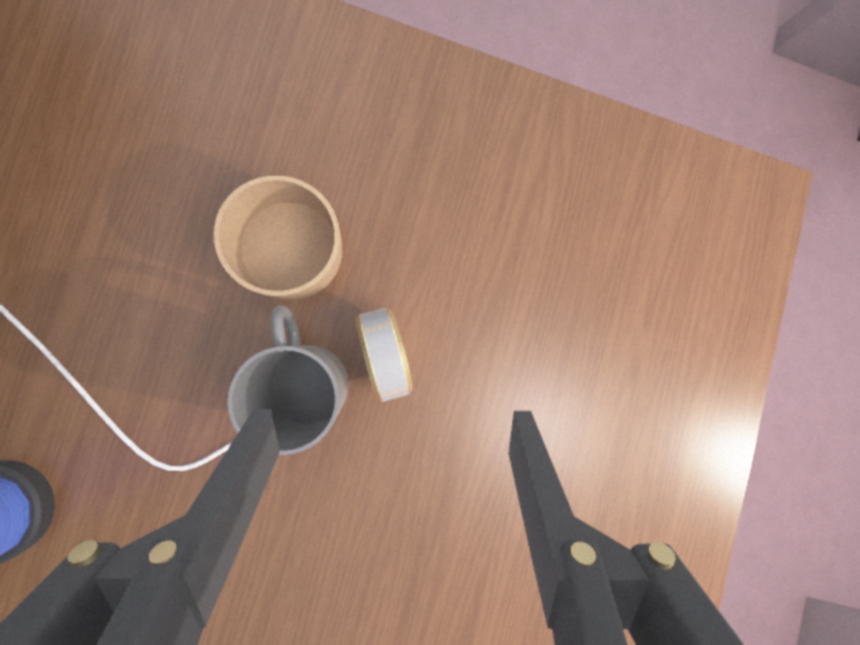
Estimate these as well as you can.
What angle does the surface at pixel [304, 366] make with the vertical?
90°
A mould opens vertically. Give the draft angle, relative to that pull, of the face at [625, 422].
90°
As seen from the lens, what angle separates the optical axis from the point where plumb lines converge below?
7°
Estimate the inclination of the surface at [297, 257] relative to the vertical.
90°
